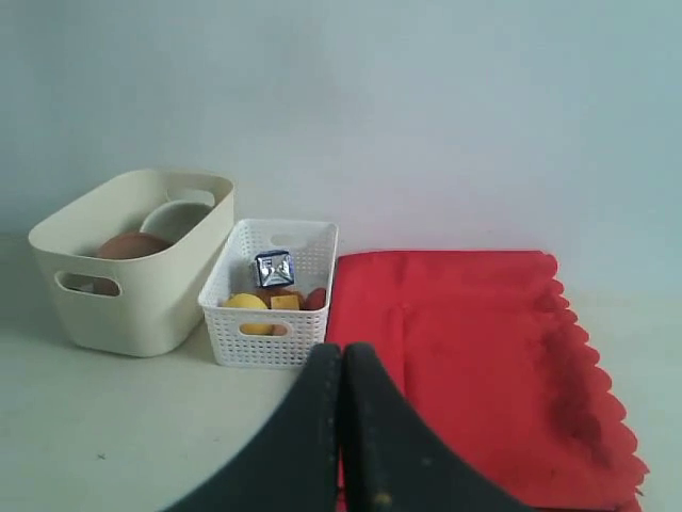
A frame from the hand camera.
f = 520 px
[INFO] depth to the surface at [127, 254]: 26 in
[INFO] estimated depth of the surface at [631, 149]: 26 in
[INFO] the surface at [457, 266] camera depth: 29 in
